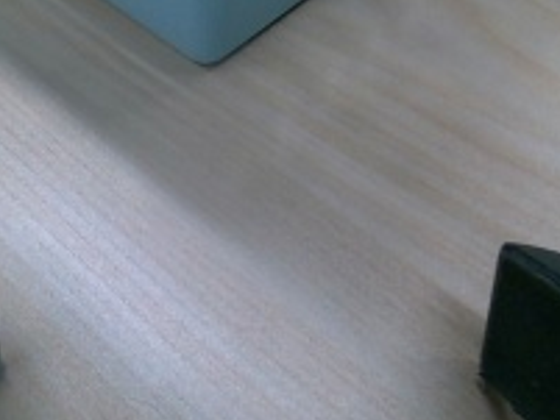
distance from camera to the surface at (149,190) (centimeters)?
15.3 centimeters from the camera.
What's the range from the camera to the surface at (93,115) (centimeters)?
Estimated at 16.3 centimeters.
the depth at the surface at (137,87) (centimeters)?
Depth: 17.0 centimeters.
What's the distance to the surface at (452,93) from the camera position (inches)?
Roughly 7.1 inches from the viewpoint.
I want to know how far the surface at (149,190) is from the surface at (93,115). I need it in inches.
Somewhere around 1.2 inches.
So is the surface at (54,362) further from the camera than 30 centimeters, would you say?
no
